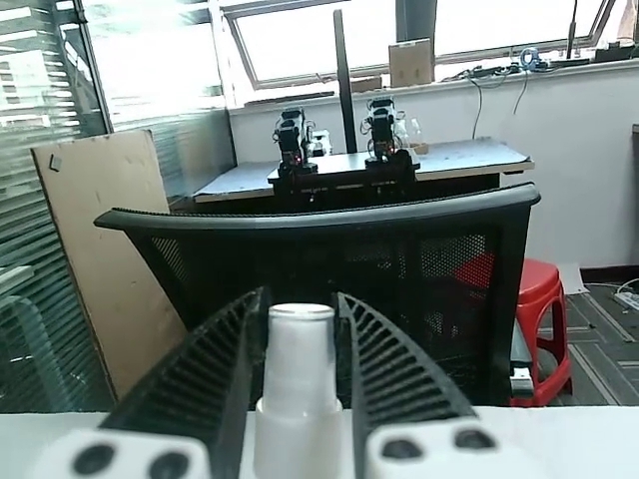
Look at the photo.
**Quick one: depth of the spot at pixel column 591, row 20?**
Estimated at 6.0 ft.

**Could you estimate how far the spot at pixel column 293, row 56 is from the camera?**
Estimated at 6.8 ft.

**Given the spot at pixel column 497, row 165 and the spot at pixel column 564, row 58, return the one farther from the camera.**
The spot at pixel column 564, row 58, it's more distant.

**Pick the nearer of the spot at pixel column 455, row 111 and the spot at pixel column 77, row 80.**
The spot at pixel column 77, row 80, it seems.

